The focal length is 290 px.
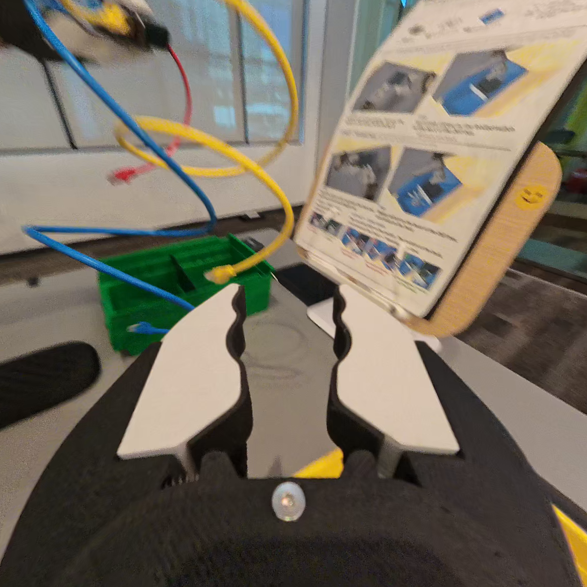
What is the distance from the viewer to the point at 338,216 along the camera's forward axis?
18.87 inches

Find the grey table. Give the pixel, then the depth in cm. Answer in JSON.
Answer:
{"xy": [284, 385], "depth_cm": 44.1}

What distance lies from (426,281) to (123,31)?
41.2cm

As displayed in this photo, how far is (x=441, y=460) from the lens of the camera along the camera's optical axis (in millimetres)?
59

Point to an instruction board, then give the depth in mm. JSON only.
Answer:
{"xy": [449, 147], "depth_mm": 350}

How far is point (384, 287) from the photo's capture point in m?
0.402

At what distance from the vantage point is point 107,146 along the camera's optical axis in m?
2.439

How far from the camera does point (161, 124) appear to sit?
24.7 cm

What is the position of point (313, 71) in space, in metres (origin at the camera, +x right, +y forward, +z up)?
(0.212, 3.112, 2.344)

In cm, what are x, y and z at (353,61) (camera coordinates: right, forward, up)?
(64.3, 313.2, 245.7)

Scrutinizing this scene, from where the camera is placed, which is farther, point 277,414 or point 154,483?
point 277,414

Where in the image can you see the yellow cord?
(289,73)

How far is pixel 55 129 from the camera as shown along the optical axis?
7.226ft

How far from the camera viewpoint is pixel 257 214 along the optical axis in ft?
10.882

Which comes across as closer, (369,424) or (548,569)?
(548,569)

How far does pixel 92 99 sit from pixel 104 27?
273.7 centimetres

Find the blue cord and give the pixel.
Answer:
(119, 110)

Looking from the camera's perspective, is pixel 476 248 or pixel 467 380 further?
pixel 467 380

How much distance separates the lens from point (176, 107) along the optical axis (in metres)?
2.624

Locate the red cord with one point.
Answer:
(188, 103)

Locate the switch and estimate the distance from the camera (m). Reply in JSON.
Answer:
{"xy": [305, 286], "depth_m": 0.694}

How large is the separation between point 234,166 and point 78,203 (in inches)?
57.67

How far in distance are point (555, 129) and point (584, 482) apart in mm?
6733
